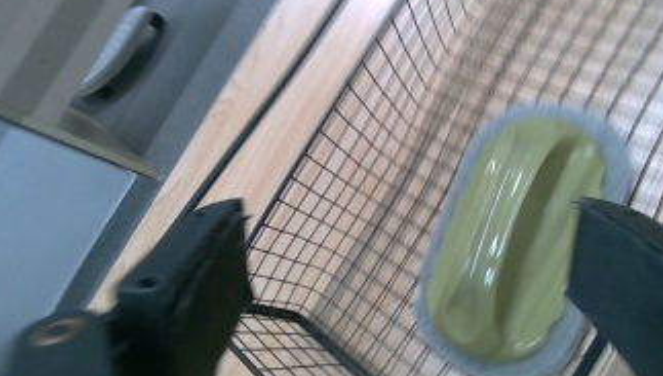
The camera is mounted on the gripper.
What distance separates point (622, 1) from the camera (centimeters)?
Estimated at 23.6 centimeters.
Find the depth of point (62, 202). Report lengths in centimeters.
I'd estimate 119.3 centimeters.
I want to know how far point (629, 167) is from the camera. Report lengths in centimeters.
Its depth is about 19.2 centimeters.
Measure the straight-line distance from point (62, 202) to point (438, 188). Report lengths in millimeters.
Just about 1201 millimeters.
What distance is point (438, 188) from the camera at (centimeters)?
It's roughly 25.9 centimeters from the lens.
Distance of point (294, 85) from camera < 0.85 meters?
yes
